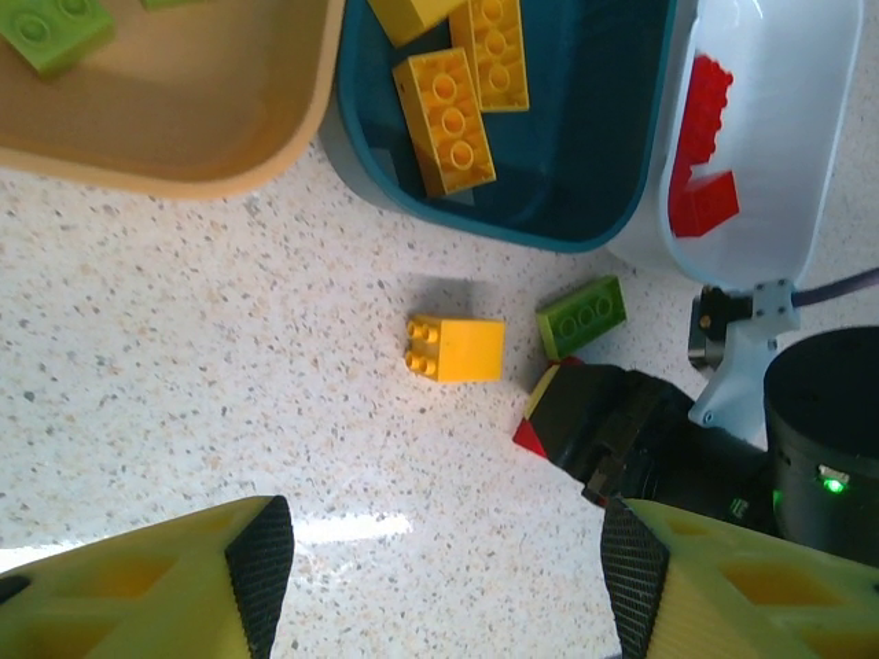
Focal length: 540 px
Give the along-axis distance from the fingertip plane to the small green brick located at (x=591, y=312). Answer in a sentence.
Along the tool axis, the small green brick located at (x=591, y=312) sits beyond the tool tip by 0.238 meters.
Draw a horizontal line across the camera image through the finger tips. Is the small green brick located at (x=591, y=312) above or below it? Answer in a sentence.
In the camera image, the small green brick located at (x=591, y=312) is above the finger tips.
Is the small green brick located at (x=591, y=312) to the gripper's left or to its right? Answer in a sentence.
Relative to my fingers, the small green brick located at (x=591, y=312) is on my right.
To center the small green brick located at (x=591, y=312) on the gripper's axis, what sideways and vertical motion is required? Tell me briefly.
You'd move 0.090 meters right and 0.070 meters down.
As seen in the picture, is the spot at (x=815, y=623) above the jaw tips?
No.
